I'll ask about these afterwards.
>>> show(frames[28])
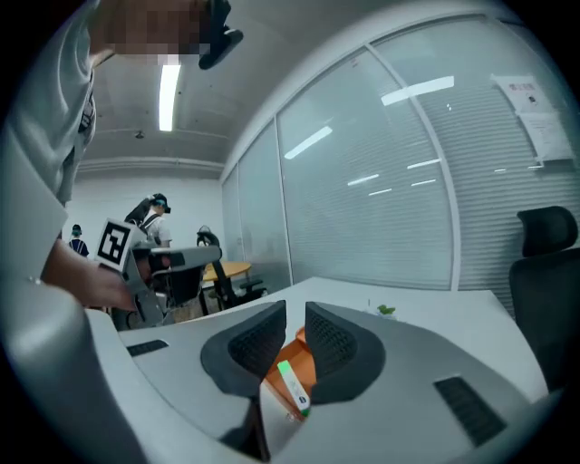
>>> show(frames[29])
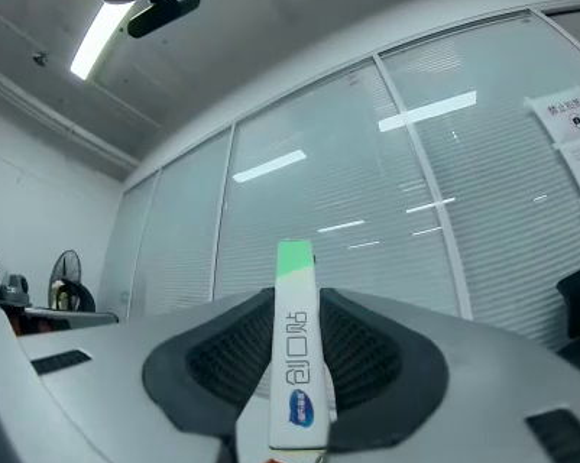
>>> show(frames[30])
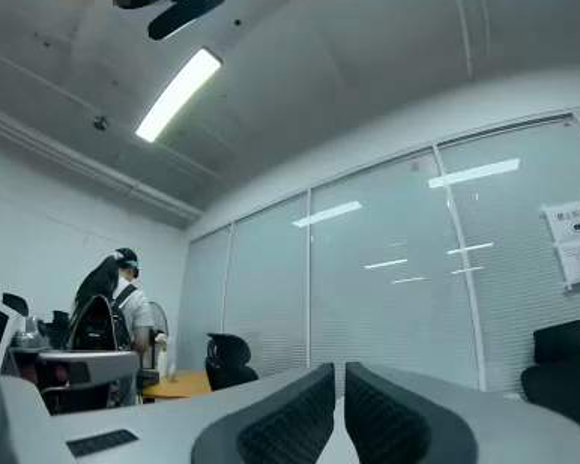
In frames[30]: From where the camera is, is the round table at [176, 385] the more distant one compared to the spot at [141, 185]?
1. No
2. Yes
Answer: 1.
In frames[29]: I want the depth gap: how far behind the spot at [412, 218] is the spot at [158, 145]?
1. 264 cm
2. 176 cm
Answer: 2.
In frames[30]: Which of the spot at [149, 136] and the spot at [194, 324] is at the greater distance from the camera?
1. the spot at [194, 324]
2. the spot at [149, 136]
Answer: 1.
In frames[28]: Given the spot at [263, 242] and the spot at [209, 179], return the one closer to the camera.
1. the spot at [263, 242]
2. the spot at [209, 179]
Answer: 1.
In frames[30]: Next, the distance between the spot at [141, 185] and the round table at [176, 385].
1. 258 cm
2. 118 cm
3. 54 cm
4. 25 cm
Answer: 1.
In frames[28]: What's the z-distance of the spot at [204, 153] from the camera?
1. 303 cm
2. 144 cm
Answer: 1.
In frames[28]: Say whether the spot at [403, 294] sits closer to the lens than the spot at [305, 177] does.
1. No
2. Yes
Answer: 2.
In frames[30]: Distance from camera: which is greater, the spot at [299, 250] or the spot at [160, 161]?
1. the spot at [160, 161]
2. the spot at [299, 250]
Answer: 1.
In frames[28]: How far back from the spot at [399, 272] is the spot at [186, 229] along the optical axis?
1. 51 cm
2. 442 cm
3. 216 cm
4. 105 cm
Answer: 3.
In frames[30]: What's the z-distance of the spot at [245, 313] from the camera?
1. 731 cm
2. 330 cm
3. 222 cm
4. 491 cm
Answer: 3.
